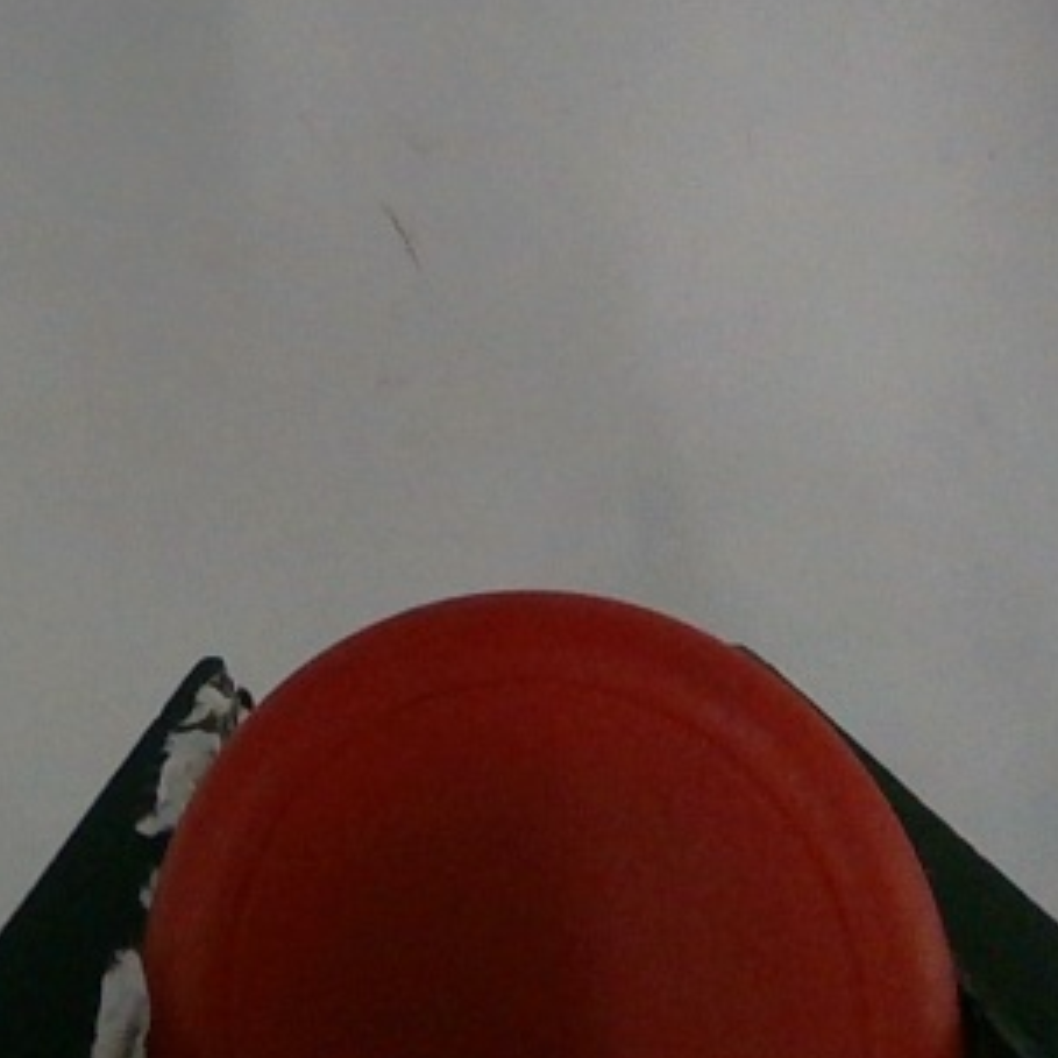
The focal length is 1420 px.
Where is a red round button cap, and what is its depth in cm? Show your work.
Position in the image: (539, 899)
Edge pixels: (158, 893), (930, 893)
Apparent span = 930 - 158 = 772 px
True span ≈ 3.8 cm
Depth = focal length · true span / apparent span = 1420 · 3.8 / 772 = 7.0 cm
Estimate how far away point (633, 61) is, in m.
0.178
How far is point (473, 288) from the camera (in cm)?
16.8
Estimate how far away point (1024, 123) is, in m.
0.174
